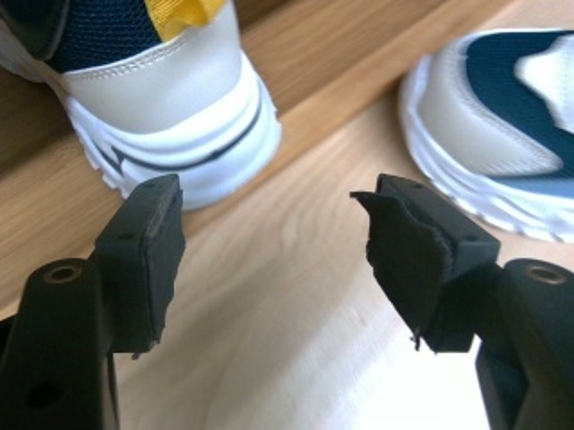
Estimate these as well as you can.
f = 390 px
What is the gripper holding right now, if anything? The gripper isn't holding anything; its fingers are open and empty.
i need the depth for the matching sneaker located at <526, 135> 15.4 cm.
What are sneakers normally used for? They are worn on the feet for walking, running or sports.
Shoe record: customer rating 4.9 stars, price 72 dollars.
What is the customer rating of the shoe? The shoe's customer rating is 4.9 stars.
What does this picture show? Two black gripper fingers are spread open above a light wooden surface, with a pair of white and navy sneakers near the top of the view.
